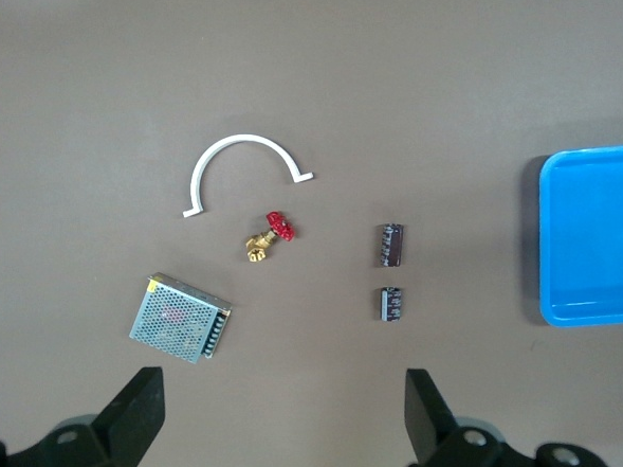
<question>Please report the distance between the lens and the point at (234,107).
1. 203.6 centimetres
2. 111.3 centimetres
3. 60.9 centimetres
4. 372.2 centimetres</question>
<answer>3.</answer>
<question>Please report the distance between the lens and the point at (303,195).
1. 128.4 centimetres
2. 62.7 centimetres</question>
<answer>2.</answer>
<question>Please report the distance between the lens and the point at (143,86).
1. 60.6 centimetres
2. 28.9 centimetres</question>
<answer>1.</answer>
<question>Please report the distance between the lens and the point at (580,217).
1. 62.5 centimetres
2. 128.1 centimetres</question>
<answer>1.</answer>
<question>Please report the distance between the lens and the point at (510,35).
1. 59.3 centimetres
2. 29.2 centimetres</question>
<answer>1.</answer>
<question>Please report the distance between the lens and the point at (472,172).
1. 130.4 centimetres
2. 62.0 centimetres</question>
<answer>2.</answer>
